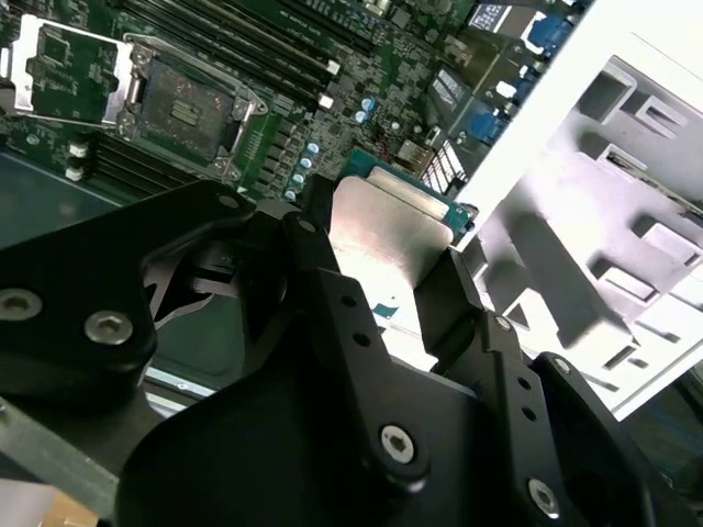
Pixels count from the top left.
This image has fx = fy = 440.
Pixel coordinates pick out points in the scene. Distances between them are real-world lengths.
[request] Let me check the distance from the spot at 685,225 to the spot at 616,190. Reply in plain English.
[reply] 7.1 centimeters or so.
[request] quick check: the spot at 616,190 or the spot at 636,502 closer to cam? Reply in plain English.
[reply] The closer one is the spot at 636,502.
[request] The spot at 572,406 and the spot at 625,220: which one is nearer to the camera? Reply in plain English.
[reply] It looks like the spot at 572,406 is nearer.
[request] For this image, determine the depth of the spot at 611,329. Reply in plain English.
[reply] Roughly 23.6 centimeters from the viewpoint.
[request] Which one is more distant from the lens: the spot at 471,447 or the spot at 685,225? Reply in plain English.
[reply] That would be the spot at 685,225.
